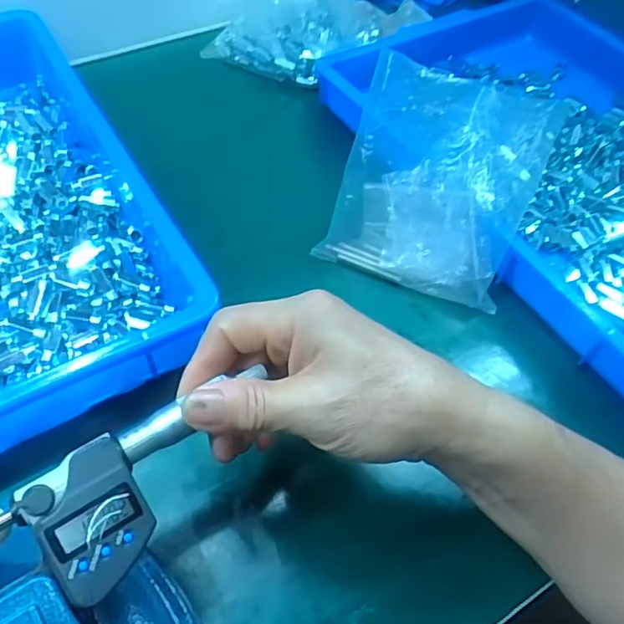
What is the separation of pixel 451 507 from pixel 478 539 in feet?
0.07

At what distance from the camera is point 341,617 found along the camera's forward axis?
0.991 feet

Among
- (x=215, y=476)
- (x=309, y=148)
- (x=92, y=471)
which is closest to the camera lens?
(x=92, y=471)

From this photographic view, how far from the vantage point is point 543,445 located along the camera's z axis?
256 millimetres

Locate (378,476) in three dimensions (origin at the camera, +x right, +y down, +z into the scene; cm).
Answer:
(4.0, 9.8, 34.5)

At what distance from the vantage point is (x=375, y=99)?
0.39m

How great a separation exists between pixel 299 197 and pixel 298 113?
3.23 inches

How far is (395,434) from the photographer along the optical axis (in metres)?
0.25

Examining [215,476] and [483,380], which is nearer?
[215,476]

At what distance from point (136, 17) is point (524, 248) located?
452 millimetres

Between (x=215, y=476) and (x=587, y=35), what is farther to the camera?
(x=587, y=35)

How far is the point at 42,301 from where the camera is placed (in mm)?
371

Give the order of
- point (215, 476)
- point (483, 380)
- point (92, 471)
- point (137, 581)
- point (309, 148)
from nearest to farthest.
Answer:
point (92, 471) → point (137, 581) → point (215, 476) → point (483, 380) → point (309, 148)

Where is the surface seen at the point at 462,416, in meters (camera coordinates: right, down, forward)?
(0.064, 0.045, 0.249)

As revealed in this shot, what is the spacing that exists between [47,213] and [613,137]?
47.2 cm

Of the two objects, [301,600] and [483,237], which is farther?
[483,237]

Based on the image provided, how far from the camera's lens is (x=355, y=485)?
34.2 cm

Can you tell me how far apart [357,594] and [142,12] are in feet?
1.86

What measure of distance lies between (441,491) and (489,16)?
0.48 meters

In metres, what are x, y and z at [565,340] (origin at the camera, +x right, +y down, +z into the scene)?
(0.175, 0.020, 0.402)

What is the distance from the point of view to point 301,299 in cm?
26.9

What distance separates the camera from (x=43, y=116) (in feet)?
1.55

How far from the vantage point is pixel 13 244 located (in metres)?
0.39
